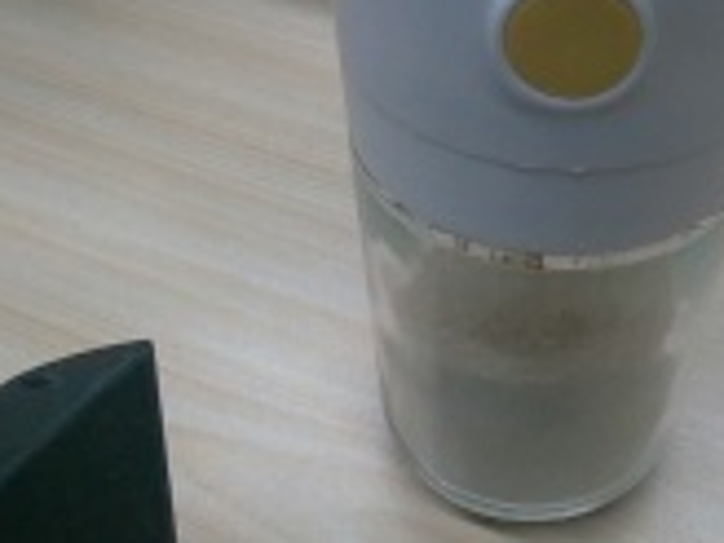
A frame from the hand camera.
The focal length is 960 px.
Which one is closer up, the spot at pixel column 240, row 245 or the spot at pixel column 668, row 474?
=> the spot at pixel column 668, row 474
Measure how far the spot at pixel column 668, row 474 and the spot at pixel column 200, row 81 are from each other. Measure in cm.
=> around 16.9 centimetres
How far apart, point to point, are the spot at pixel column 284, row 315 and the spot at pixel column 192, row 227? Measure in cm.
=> around 3.7 centimetres
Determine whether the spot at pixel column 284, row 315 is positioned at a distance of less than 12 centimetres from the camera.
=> no
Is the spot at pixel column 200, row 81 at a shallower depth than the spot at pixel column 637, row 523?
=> no
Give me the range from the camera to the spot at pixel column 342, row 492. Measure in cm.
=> around 18.6 centimetres
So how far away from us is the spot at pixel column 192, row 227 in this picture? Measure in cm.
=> around 23.9 centimetres
